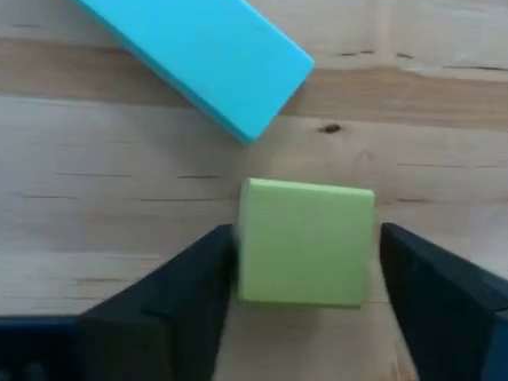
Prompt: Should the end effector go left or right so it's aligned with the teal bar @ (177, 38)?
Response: Relative to the gripper, the teal bar @ (177, 38) is on the left.

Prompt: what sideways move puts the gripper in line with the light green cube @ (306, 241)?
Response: Seen from the wrist camera, the light green cube @ (306, 241) is offset from the fingertips by 0.3 centimeters to the left.

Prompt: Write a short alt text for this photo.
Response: A light green block sits between dark gripper fingers on a wooden surface, with a bright blue block nearby.

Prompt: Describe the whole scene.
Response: A light green block is between the two dark, blurry fingers of a gripper. A longer turquoise block lies at the top, partly out of view. Beneath them is a pale wooden surface with brown streaks and a small dark knot.

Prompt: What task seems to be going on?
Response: Picking up or placing a block

